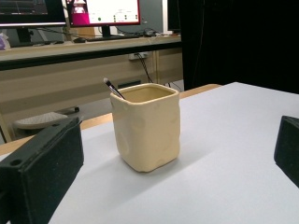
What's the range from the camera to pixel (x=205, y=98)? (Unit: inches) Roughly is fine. Looks like 23 inches.
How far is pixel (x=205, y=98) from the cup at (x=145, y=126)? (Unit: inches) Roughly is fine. About 14 inches apart.
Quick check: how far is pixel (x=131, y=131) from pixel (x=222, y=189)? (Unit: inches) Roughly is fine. Roughly 5 inches in a straight line.
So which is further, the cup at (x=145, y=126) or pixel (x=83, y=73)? pixel (x=83, y=73)
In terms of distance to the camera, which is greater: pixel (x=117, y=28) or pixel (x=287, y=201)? Pixel (x=117, y=28), by depth.
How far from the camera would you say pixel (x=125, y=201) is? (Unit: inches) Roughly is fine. Pixel (x=125, y=201) sits about 10 inches away.
